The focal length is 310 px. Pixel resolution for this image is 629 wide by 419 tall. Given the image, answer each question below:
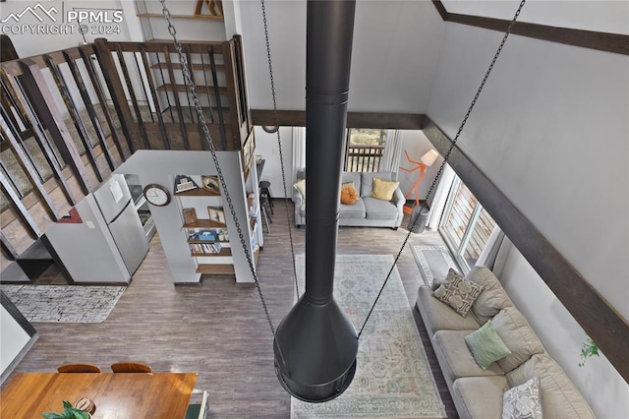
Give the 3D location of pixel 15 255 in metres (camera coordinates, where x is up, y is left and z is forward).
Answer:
(-0.31, 2.06, 2.15)

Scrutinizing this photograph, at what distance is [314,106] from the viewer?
1183 millimetres

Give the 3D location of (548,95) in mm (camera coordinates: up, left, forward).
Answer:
(833, -1721, 2297)

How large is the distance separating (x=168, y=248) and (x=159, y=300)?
0.83m

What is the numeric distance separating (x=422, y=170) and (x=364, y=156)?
1.26 metres

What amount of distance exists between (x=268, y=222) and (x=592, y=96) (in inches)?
209

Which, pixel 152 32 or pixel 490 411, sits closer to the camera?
pixel 490 411

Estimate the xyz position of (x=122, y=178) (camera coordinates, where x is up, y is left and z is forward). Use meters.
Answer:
(0.49, 3.01, 4.90)

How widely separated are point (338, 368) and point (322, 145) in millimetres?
1078

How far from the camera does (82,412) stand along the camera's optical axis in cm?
248

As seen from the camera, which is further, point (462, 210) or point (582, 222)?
point (462, 210)

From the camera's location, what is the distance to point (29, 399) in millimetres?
2920

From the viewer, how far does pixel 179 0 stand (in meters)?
4.02

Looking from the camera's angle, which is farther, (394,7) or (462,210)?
(462,210)

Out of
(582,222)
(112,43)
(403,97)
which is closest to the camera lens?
(582,222)

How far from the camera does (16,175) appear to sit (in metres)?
2.43

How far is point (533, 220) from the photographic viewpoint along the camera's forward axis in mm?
2389

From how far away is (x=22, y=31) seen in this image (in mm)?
3830

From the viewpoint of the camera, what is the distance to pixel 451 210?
20.2ft

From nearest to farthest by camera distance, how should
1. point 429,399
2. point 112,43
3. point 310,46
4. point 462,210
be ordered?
point 310,46 → point 112,43 → point 429,399 → point 462,210

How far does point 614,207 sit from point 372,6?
11.4 feet

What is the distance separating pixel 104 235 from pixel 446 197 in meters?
5.85

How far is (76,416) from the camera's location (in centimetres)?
242
